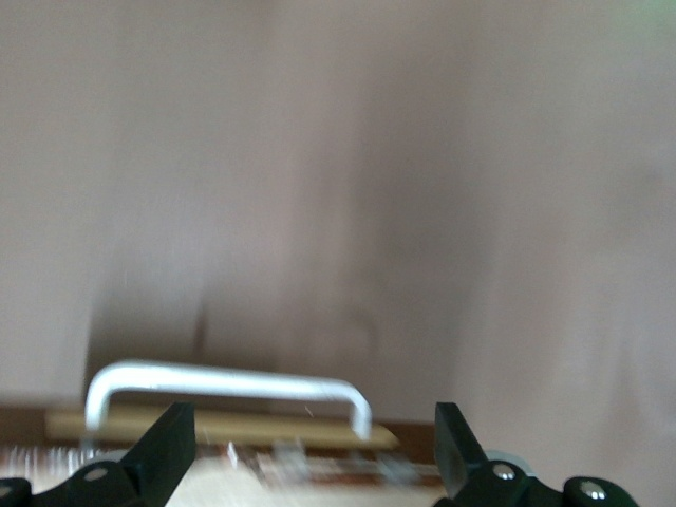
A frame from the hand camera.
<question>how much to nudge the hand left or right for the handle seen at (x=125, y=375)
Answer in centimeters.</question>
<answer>Something like 14.8 cm to the left.</answer>
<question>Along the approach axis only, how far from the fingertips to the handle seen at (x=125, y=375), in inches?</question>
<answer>That'd be 5.1 in.</answer>
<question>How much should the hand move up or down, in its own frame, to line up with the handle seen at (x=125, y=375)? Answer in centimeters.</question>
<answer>It's 3.5 cm down in the gripper's frame.</answer>
